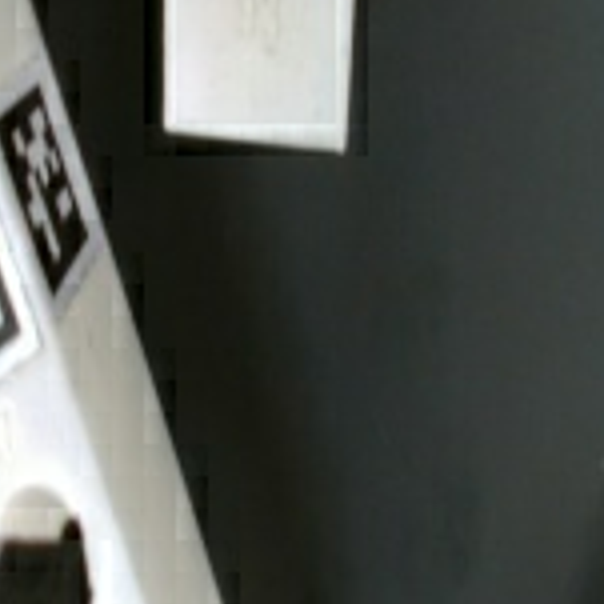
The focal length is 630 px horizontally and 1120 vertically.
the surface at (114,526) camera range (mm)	122
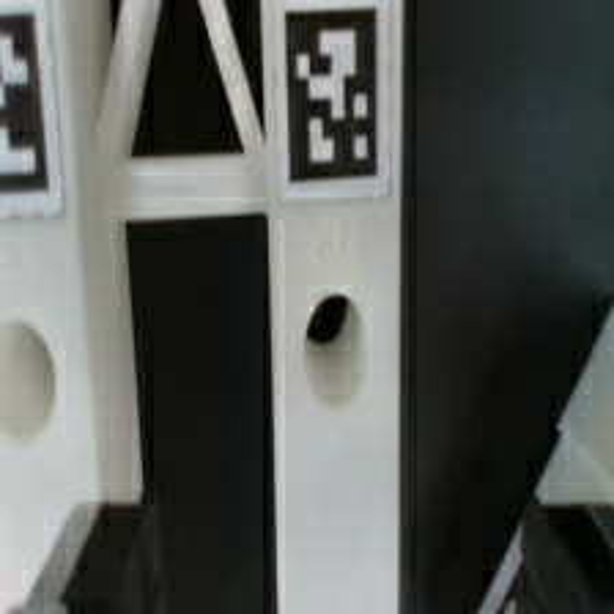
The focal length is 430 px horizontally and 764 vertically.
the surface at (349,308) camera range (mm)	126
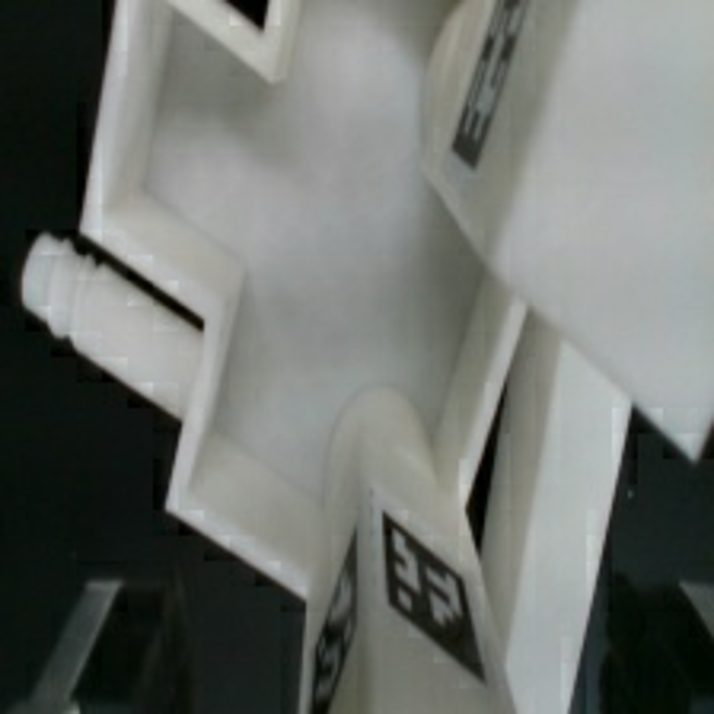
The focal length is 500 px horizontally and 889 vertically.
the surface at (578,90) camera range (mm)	54
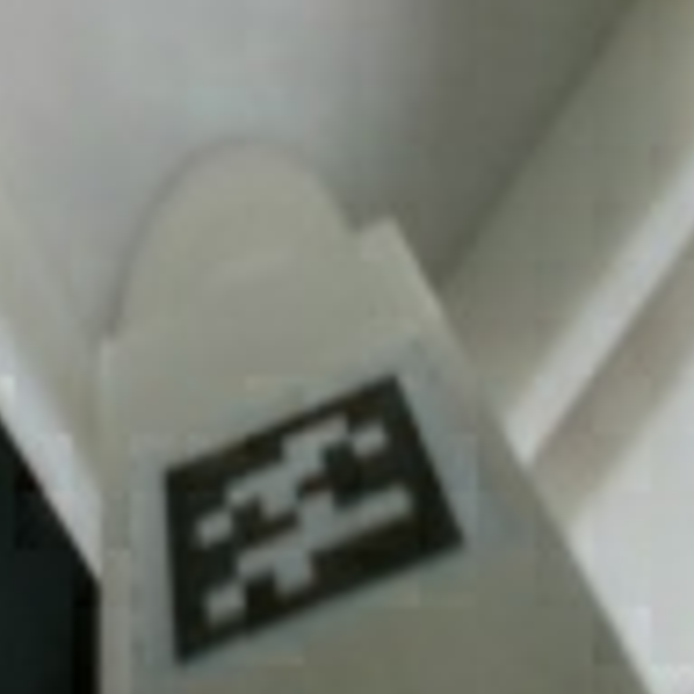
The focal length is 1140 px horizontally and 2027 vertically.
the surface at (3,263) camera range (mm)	123
